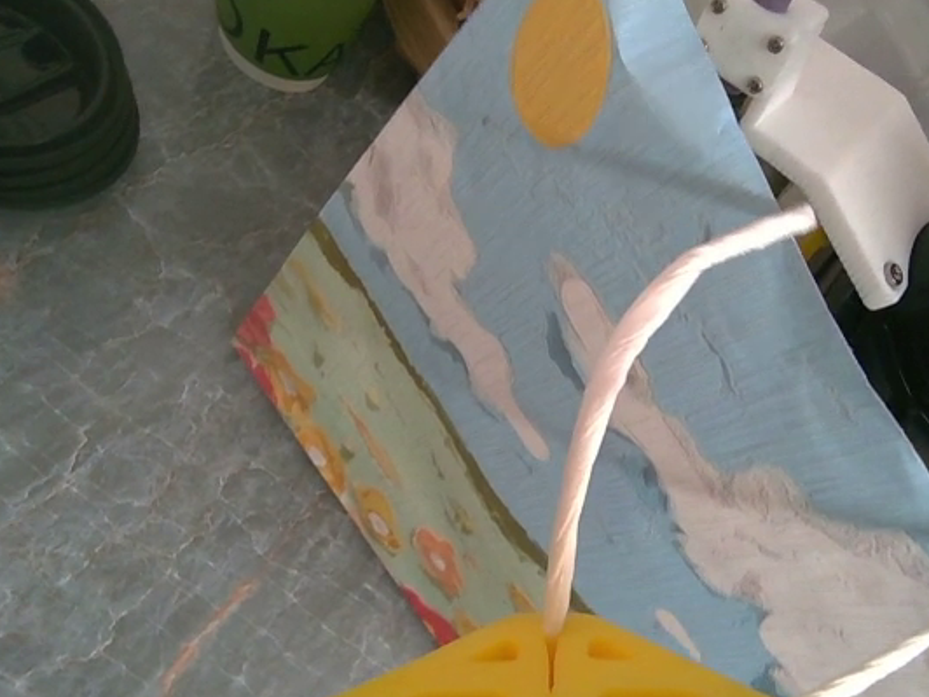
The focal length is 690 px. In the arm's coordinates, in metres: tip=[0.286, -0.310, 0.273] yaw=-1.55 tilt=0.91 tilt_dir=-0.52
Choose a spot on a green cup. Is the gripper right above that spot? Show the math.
Green cup: pixel (289, 27)
Spot straight below the gripper: (236, 622)
Error right in the image ≈ -0.017 m, after correcting for the viewing angle (in raw pixels, the point is right of the landing spot)
Error up in the image ≈ 0.269 m
Image right, in the arm's axes = (cos(yaw), sin(yaw)) = (cos(-1.55), sin(-1.55)) = (0.021, -1.000)
Image up, in the arm's axes = (-sin(yaw), cos(yaw)) = (1.000, 0.021)
Move = error right × image right + error up × image up = -0.017 × (0.021, -1.000) + 0.269 × (1.000, 0.021) = (0.269, 0.023) m
Target = tip + move = (0.286, -0.310) + (0.269, 0.023) = (0.555, -0.287) m
Length of the move = √(0.269² + 0.023²) = 0.270 m
Lined up (within 0.02 m)? 0.270 ≥ 0.02, so no
